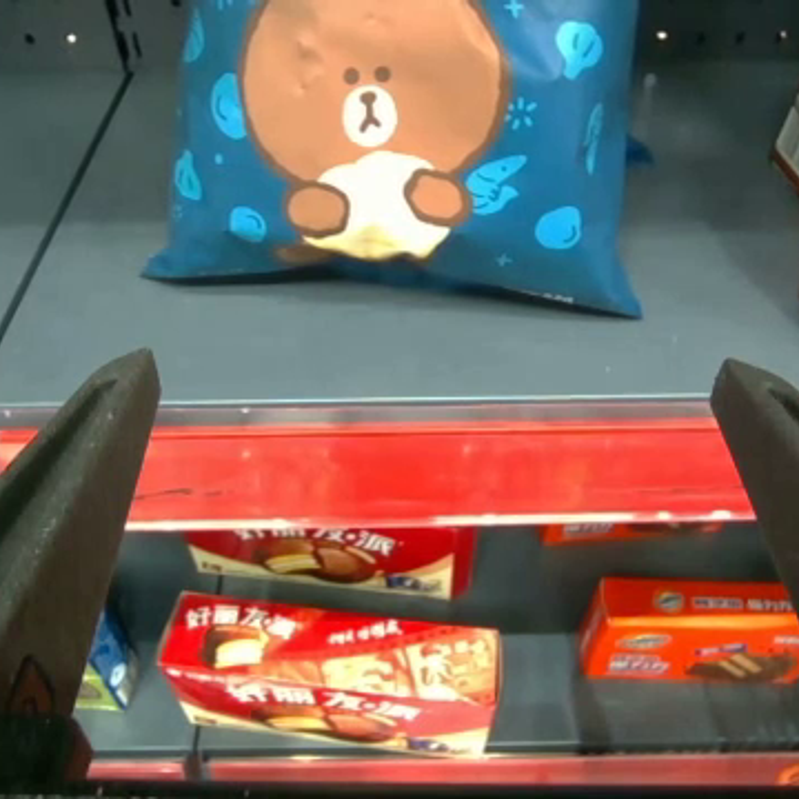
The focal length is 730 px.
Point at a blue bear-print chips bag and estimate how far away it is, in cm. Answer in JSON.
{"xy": [405, 125], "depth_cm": 24.4}
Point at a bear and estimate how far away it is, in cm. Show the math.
Position in the image: (376, 76)
Opposite edges: (249, 130), (500, 130)
Size in pixels = 500 - 249 = 251 px
Actual size: about 8.6 cm
Distance from the camera = focal length * actual size / size in pixels = 730 * 8.6 / 251 = 25.0 cm
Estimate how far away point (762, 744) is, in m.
0.576
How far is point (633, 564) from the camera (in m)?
0.665
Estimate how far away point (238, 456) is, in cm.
27.1
